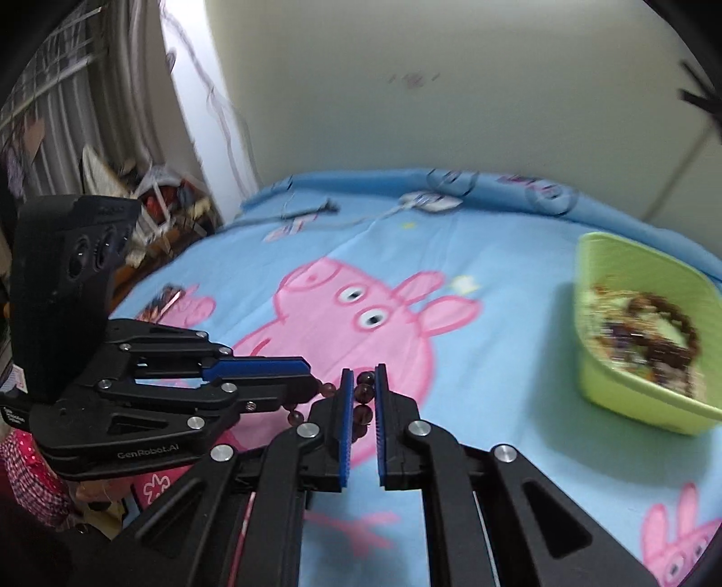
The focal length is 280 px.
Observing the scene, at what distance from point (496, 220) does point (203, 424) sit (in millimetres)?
379

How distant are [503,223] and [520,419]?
26.9 centimetres

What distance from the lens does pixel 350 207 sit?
0.457 meters

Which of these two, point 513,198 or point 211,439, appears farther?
point 513,198

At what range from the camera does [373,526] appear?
112mm

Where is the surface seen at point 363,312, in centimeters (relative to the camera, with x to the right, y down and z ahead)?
(0.0, 0.4, 24.6)

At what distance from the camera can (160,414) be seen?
0.078 m

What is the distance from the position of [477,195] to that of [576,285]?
0.694 ft

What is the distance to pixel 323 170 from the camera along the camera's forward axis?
1.844 ft

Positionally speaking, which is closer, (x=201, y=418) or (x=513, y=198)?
(x=201, y=418)

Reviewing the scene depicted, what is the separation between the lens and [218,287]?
0.344 metres

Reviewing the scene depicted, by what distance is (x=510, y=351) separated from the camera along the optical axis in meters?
0.177

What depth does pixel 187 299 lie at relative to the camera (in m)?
0.344

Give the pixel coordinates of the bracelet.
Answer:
(364, 392)

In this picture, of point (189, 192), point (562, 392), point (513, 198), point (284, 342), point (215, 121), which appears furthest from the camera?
point (189, 192)

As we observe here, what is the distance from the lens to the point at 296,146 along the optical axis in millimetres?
556

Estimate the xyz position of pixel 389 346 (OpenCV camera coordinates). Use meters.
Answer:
(0.019, 0.029, 0.209)

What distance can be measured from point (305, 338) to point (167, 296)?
11.52 inches
